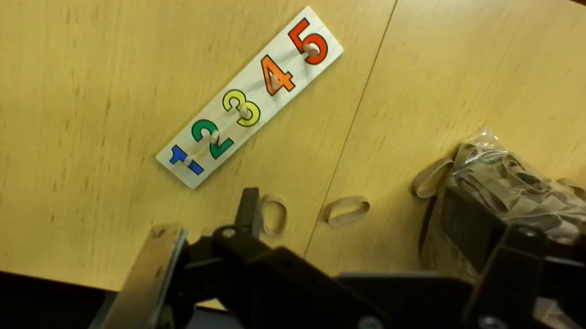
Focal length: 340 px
What length does the flat wooden board have?
(1) 21 cm
(2) 40 cm
(1)
would the flat wooden board be more than 7 cm across
(1) Yes
(2) No
(2)
